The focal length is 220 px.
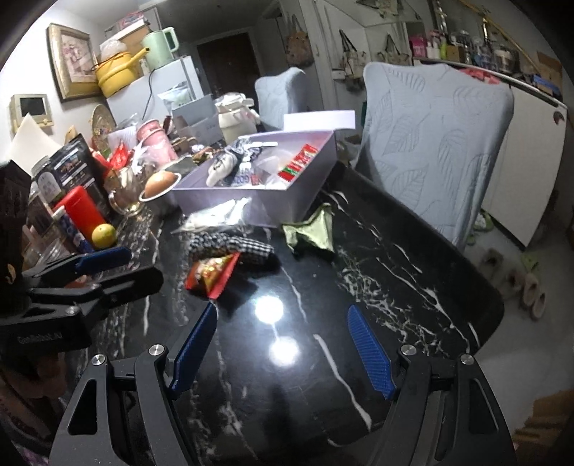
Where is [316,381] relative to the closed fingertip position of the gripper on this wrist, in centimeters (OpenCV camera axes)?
(2.5, 6.8, 1.5)

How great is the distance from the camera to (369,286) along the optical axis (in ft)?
0.635

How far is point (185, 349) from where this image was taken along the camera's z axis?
0.249ft

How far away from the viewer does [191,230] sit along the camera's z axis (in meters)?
0.247

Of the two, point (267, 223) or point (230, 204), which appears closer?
point (230, 204)

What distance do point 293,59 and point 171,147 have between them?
6.836 ft

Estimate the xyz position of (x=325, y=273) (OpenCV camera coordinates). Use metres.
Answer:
(0.042, 0.029, 0.217)

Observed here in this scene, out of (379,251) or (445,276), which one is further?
(379,251)

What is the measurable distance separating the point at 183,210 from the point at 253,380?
0.305 meters

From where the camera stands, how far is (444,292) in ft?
0.541

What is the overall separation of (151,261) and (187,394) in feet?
0.719

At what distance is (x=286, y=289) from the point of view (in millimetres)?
214

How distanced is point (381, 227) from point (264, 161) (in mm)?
215

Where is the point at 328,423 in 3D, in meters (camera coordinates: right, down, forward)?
(0.032, 0.128, 0.117)

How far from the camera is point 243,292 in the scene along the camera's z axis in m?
0.223

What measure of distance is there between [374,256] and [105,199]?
2.064ft

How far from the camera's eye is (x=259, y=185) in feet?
1.140

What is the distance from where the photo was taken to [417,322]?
155mm

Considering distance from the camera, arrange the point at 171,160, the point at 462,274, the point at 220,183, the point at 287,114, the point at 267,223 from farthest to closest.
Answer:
the point at 287,114 → the point at 171,160 → the point at 220,183 → the point at 267,223 → the point at 462,274

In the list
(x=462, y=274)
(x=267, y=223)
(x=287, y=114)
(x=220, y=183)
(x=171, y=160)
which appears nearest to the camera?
(x=462, y=274)

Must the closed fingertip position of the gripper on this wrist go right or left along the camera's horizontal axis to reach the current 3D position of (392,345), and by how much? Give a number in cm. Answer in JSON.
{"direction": "right", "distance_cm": 4.4}

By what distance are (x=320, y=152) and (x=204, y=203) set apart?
18.9 cm

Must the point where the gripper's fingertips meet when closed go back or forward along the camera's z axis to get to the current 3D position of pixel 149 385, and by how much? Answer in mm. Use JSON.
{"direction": "back", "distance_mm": 76}

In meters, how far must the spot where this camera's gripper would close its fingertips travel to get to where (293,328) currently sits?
0.065

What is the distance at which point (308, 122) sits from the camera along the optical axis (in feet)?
1.873

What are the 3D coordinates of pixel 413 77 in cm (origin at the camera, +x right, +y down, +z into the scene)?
(33.7, -43.1, 37.1)
